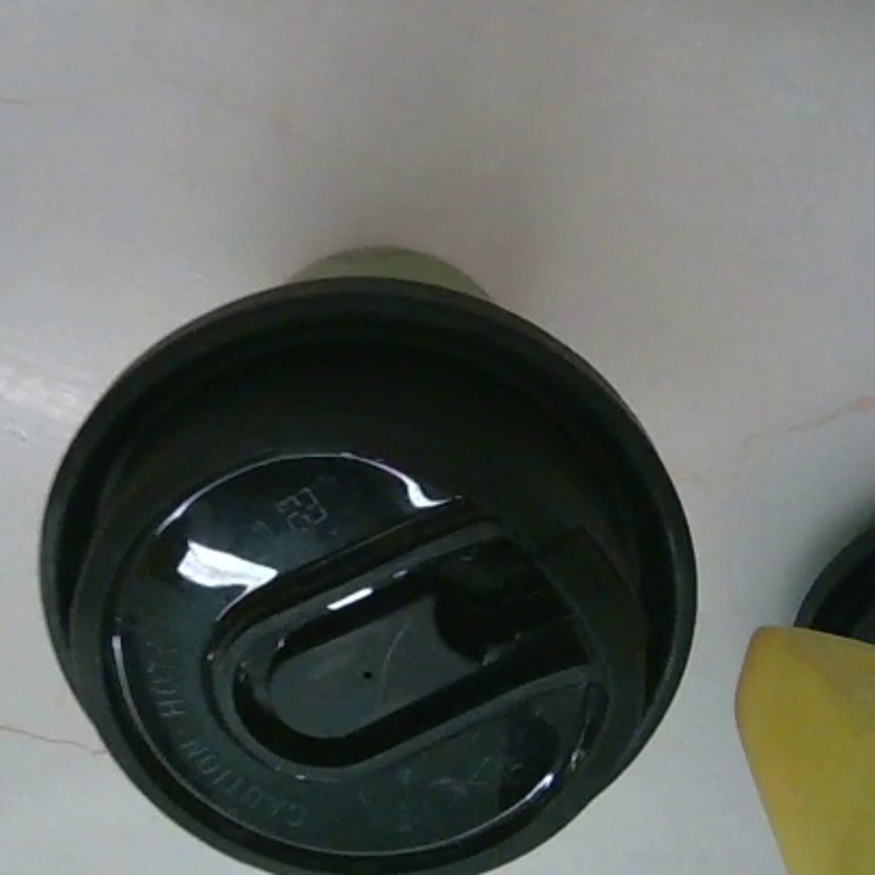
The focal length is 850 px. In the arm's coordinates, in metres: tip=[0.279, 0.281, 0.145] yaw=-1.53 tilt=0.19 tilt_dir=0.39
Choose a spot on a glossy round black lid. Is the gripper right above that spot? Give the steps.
Glossy round black lid: pixel (369, 567)
Spot straight below the gripper: (347, 635)
Offset right in the image ≈ 0.002 m
Offset up in the image ≈ 0.009 m
Image right, in the arm's axes = (cos(yaw), sin(yaw)) = (cos(-1.53), sin(-1.53)) = (0.041, -0.999)
Image up, in the arm's axes = (-sin(yaw), cos(yaw)) = (0.999, 0.041)
Move = offset right · image right + offset up · image up = 0.002 · (0.041, -0.999) + 0.009 · (0.999, 0.041) = (0.009, -0.002) m
Target = tip + move = (0.279, 0.281) + (0.009, -0.002) = (0.288, 0.279) m
Length of the move = √(0.009² + (-0.002)²) = 0.009 m
Lined up (within 0.02 m)? 0.009 < 0.02, so yes
